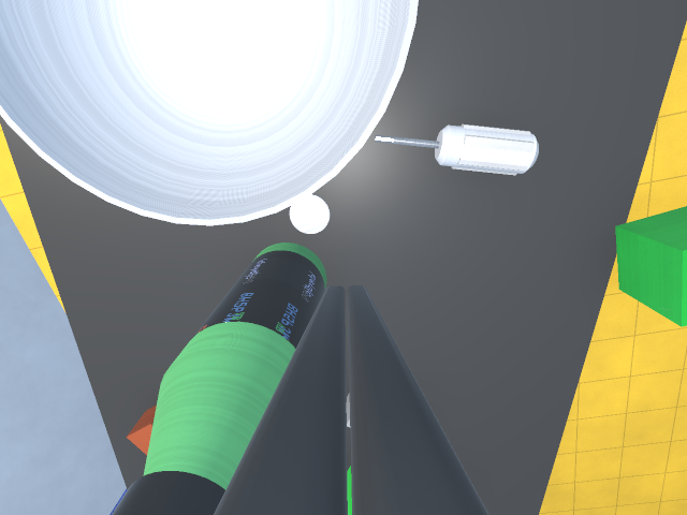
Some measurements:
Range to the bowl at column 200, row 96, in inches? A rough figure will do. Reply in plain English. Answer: The range from the camera to the bowl at column 200, row 96 is 7 inches.
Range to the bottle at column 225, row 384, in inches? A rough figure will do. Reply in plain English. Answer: The range from the camera to the bottle at column 225, row 384 is 4 inches.
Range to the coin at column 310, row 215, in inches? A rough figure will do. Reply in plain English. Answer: The range from the camera to the coin at column 310, row 215 is 8 inches.
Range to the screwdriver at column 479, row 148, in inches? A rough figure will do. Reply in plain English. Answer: The range from the camera to the screwdriver at column 479, row 148 is 7 inches.
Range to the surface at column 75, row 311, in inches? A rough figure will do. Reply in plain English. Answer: The range from the camera to the surface at column 75, row 311 is 9 inches.
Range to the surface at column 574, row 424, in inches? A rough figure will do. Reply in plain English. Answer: The range from the camera to the surface at column 574, row 424 is 10 inches.
